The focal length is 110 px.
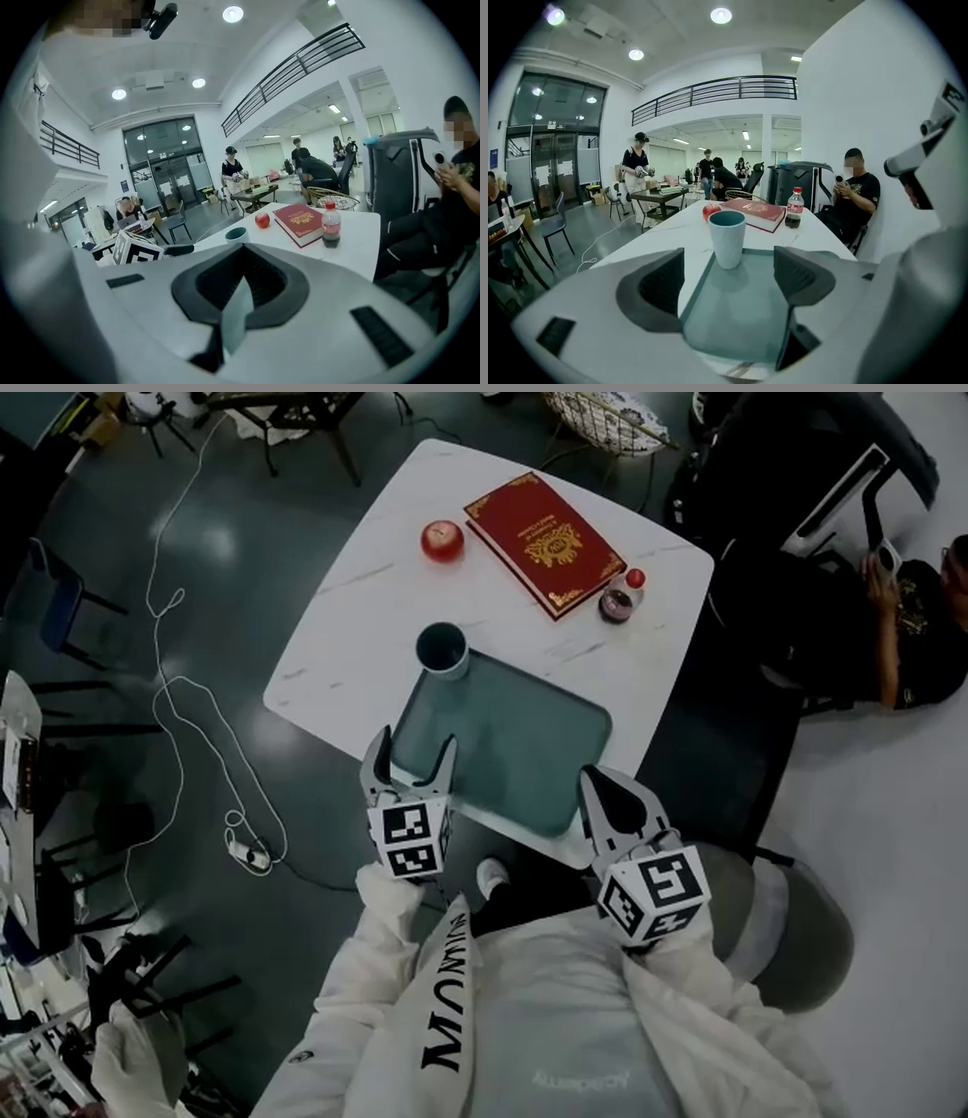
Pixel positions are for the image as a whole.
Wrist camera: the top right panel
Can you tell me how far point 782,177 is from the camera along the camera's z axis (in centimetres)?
134.3

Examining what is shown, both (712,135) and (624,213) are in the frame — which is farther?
(712,135)

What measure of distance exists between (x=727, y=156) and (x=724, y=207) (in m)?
6.436

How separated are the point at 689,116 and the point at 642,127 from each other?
227.0 cm

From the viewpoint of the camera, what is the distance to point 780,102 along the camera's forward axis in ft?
7.365

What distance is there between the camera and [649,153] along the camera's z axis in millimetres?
4846

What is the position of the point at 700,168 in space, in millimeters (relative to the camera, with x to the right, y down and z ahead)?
(-829, -725, 3265)

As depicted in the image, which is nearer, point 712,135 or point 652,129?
point 652,129

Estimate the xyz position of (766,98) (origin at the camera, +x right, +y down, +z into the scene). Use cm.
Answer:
(96.5, -239.1, 230.3)

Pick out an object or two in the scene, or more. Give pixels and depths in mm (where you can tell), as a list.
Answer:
- tray (735, 315)
- cup (728, 237): 203 mm

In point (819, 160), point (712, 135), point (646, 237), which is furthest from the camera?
point (712, 135)

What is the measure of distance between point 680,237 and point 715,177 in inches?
63.01

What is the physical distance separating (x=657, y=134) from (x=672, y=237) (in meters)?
5.775

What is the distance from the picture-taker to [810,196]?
1.170 m

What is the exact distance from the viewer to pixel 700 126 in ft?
12.382

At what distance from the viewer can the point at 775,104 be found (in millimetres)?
2281

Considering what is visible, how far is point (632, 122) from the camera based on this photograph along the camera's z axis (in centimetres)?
353.5

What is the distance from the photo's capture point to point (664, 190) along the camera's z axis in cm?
129.3
